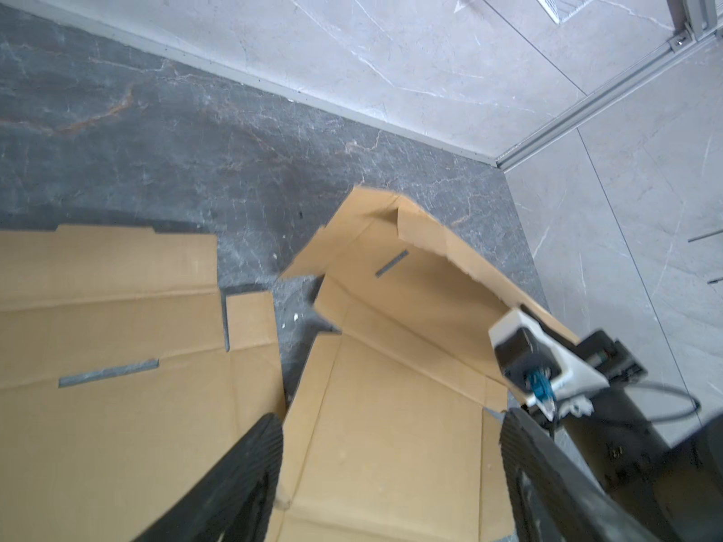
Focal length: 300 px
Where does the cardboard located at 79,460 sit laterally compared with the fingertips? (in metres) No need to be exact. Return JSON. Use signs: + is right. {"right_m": -0.22}
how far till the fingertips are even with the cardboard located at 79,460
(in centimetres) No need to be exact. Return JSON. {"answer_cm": 7}
